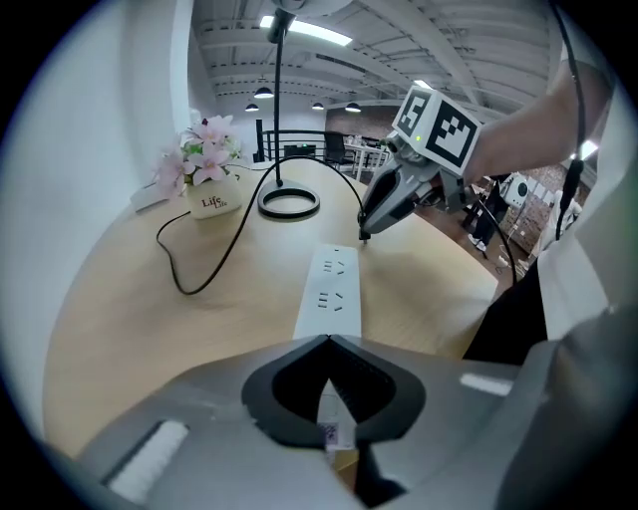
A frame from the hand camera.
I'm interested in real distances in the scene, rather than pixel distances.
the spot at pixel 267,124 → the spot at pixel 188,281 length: 466.2 cm.
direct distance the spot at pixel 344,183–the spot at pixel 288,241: 35.1 cm.
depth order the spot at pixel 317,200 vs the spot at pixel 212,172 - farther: The spot at pixel 317,200.
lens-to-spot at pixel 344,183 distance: 46.7 cm.
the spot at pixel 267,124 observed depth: 302.1 cm.
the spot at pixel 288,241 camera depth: 22.5 cm.
